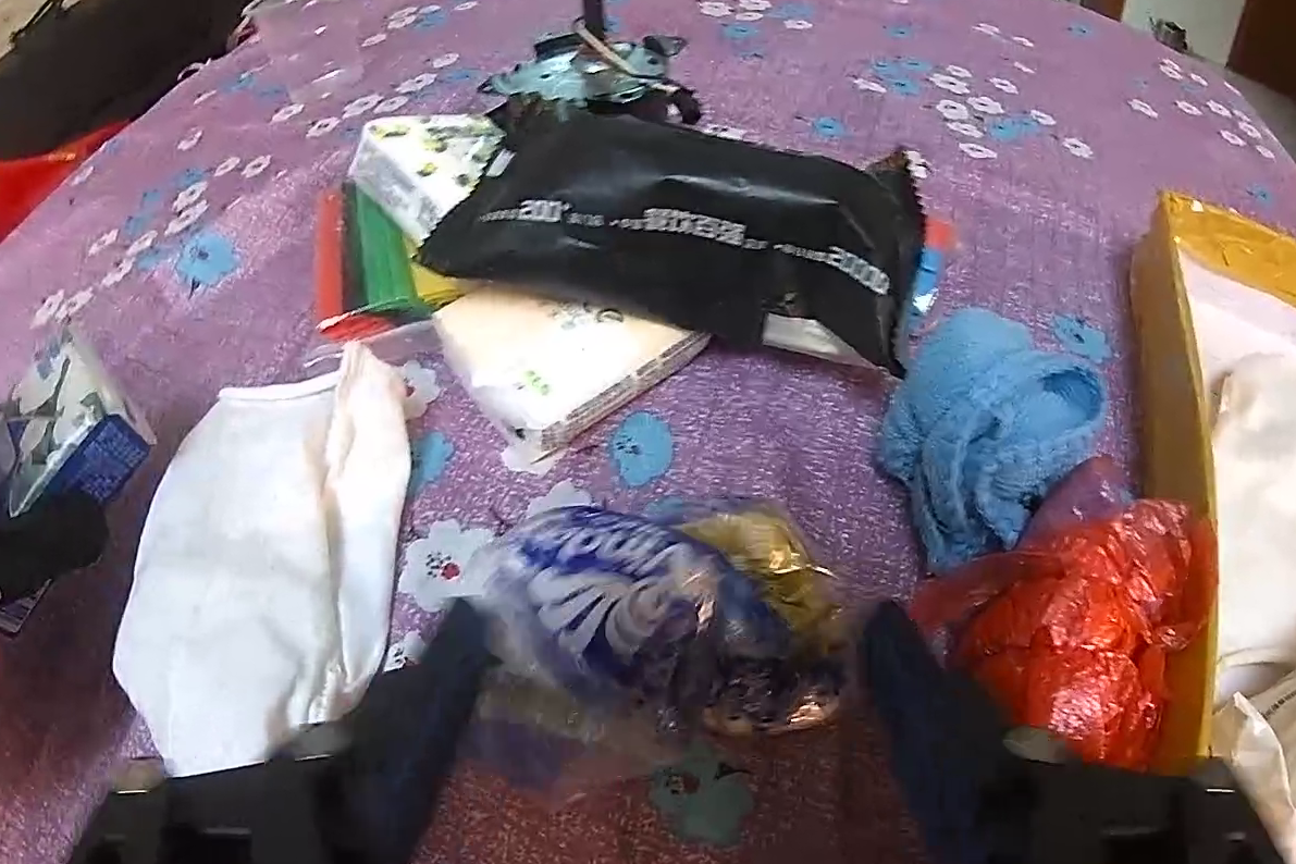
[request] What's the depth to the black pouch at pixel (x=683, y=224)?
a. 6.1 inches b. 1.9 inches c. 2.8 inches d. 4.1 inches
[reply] a.
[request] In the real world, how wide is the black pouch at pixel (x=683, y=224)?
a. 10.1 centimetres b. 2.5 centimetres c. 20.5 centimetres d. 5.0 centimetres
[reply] d.
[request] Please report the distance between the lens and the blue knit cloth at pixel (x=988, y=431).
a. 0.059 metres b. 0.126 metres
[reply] b.
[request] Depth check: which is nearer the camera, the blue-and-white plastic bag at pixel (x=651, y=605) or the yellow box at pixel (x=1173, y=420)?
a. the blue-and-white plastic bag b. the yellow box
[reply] a.
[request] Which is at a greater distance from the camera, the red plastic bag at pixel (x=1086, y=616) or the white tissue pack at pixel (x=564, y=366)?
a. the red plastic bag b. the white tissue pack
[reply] b.
